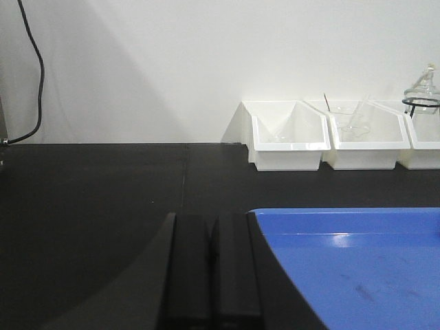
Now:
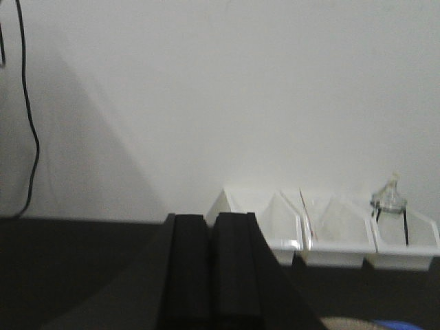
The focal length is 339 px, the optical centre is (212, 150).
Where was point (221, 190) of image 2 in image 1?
[239, 103]
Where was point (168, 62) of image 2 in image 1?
out of view
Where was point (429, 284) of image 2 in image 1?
out of view
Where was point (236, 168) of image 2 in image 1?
[253, 76]
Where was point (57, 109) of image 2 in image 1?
[56, 21]
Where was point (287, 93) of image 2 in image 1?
out of view
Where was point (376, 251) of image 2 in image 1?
[411, 147]
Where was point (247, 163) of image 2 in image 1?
[265, 70]
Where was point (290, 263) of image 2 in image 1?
[316, 168]
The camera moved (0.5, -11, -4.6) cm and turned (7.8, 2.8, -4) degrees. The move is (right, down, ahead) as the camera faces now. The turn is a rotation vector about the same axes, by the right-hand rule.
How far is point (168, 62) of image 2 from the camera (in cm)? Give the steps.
In image 1: out of view, so can't triangulate
Depth ≈ 84.5 cm
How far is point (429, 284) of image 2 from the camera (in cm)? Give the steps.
In image 1: out of view, so can't triangulate
Depth ≈ 70.8 cm
